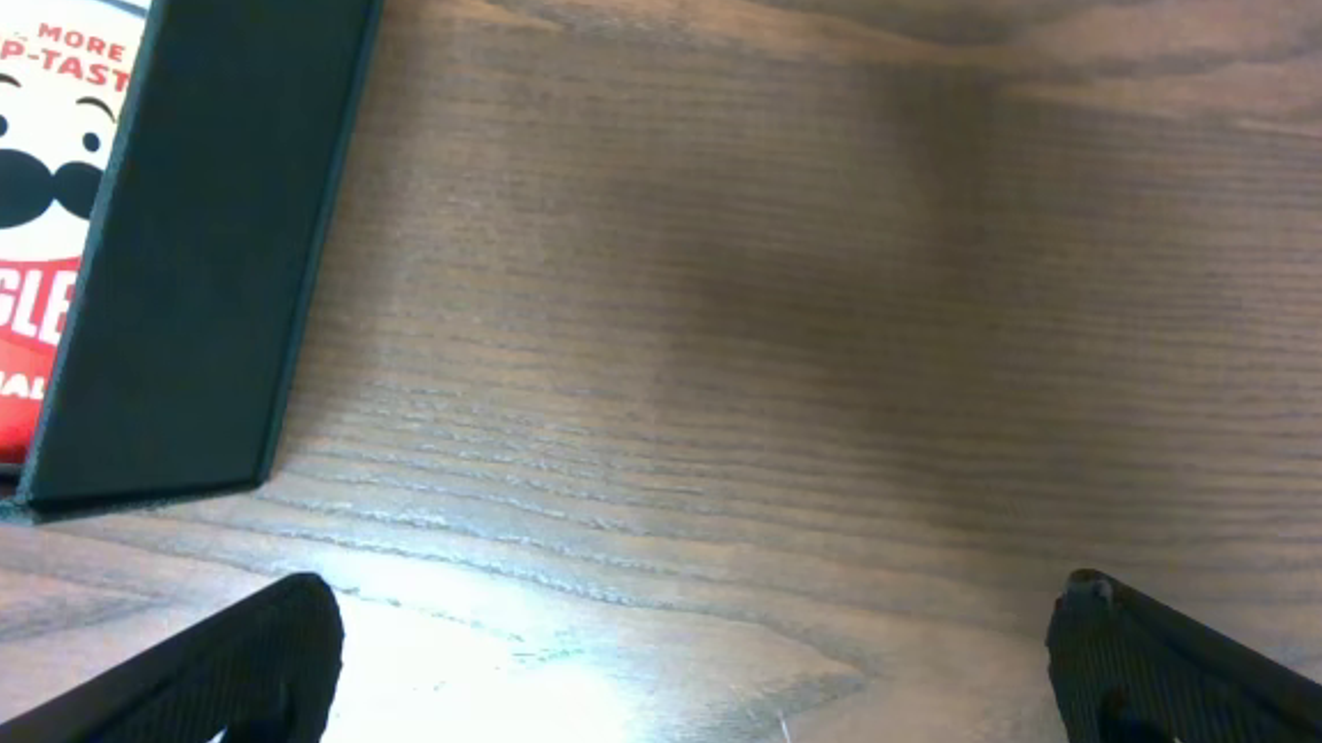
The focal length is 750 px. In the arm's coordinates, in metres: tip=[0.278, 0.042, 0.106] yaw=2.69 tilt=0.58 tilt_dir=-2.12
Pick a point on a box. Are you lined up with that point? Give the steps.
Box: at (214, 202)
Spot straight below the gripper: (659, 542)
Error right in the image: about -0.105 m
Error up in the image: about 0.080 m
Image right, in the arm's axes = (cos(yaw), sin(yaw)) = (cos(2.69), sin(2.69)) = (-0.900, 0.436)
Image up, in the arm's axes = (-sin(yaw), cos(yaw)) = (-0.436, -0.900)
Move = error right * image right + error up * image up = -0.105 * (-0.900, 0.436) + 0.080 * (-0.436, -0.900) = (0.060, -0.118) m
New position = tip + move = (0.278, 0.042) + (0.060, -0.118) = (0.338, -0.076) m
Distance to move = sqrt(0.060^2 + (-0.118)^2) = 0.132 m
Lined up (within 0.02 m)? 0.132 >= 0.02, so no
